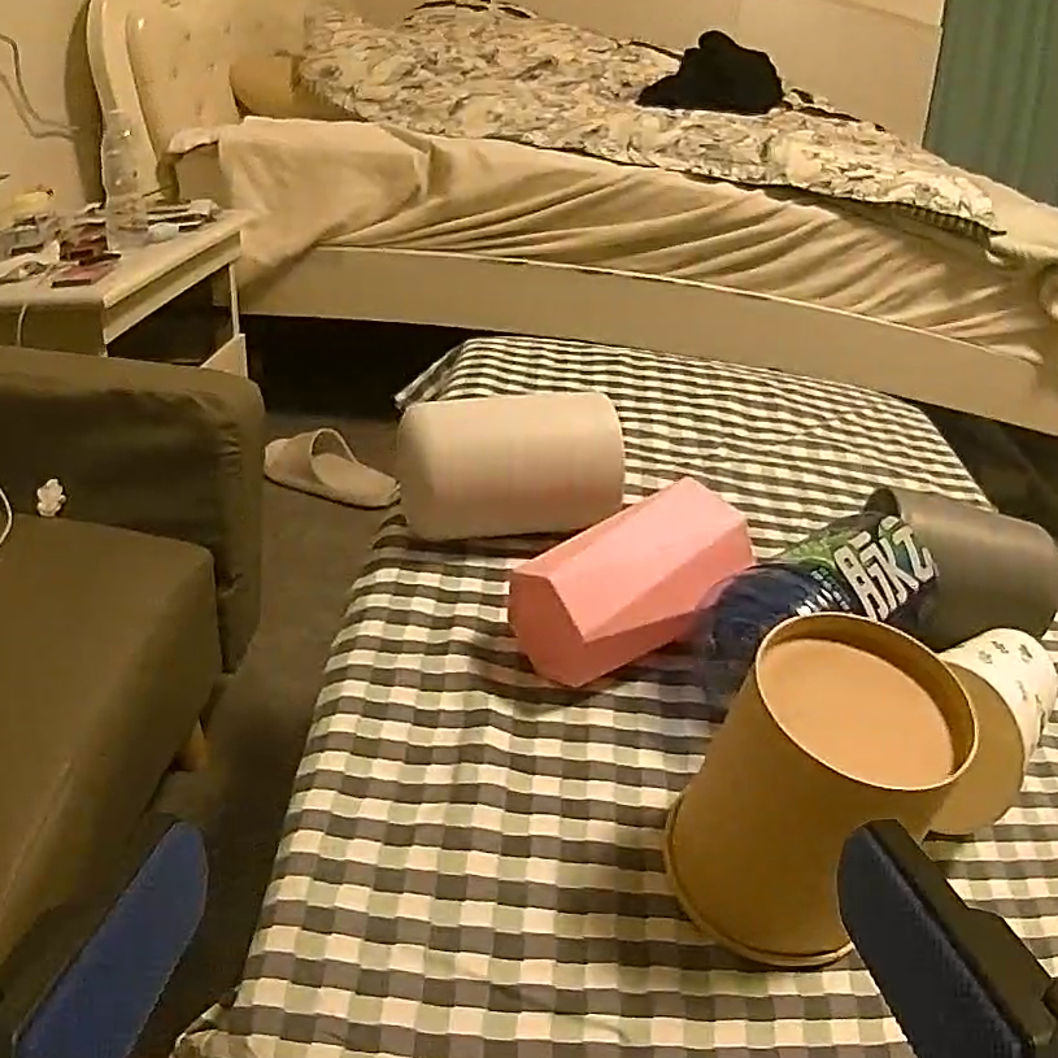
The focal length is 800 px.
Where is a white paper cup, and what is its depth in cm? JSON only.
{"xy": [1006, 675], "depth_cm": 26.0}
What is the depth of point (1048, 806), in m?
0.29
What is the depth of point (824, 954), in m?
0.23
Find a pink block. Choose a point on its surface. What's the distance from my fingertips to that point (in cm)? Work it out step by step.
Where the fingertips would meet: pixel (518, 809), depth ≈ 13.1 cm
Pink block: pixel (602, 599), depth ≈ 30.5 cm
Forward = object depth − fingertip depth = 30.5 − 13.1 = 17.4 cm
Right of the fingertips ≈ 3.2 cm
Down from the fingertips ≈ -3.6 cm
Distance = √(forward² + right² + down²) = √(17.4² + 3.2² + (-3.6)²) = 18.1 cm
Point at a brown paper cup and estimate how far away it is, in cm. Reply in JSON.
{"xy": [848, 728], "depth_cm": 21.4}
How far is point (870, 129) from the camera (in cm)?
161.1
